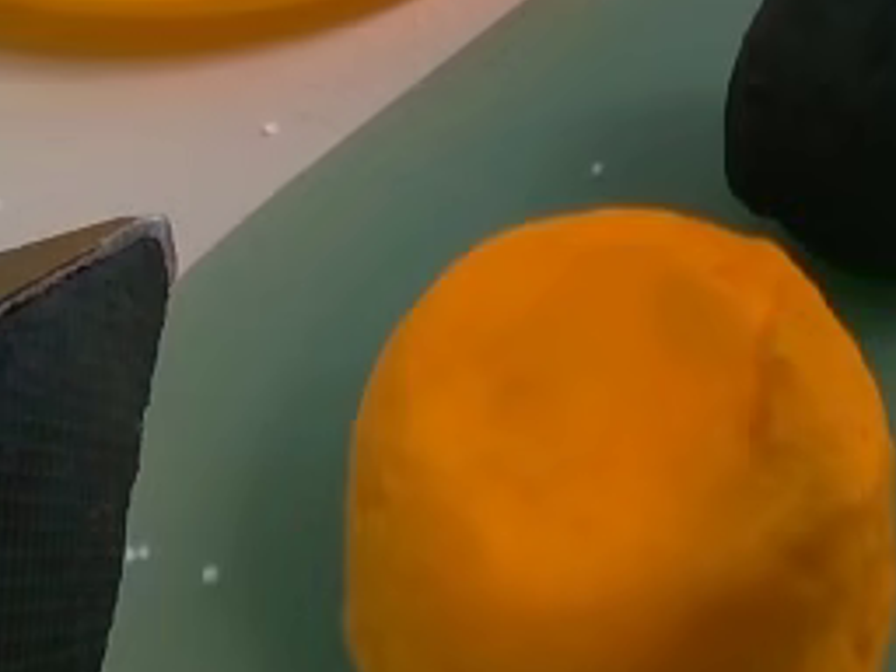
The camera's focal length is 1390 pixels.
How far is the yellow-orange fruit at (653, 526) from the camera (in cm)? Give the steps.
Actual size ≈ 5.6 cm
Edge pixels: (348, 526), (894, 526)
Size in pixels = 894 − 348 = 546 px
Distance = focal length × actual size ÷ size in pixels = 1390 × 5.6 ÷ 546 = 14.3 cm
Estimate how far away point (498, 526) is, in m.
0.13
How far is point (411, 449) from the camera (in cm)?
14.0
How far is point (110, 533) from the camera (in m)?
0.09
